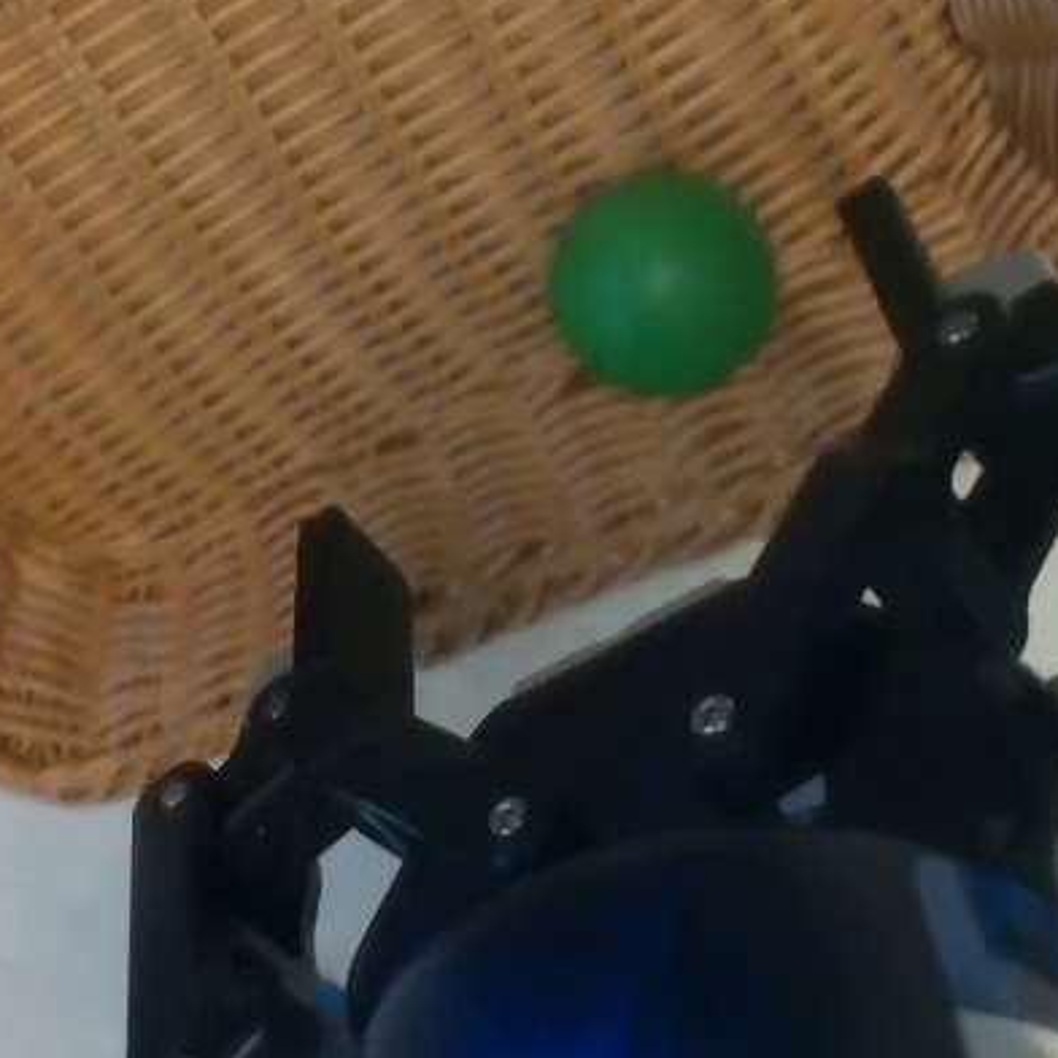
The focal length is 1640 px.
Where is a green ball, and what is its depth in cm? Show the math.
Location: (662, 300)
Endpoints: (551, 283), (775, 283)
Span in pixels = 775 - 551 = 224 px
True span ≈ 4.3 cm
Distance = focal length * true span / span in pixels = 1640 * 4.3 / 224 = 31.5 cm
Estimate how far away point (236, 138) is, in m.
0.340
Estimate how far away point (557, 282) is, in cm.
32.5
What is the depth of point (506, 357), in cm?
36.3
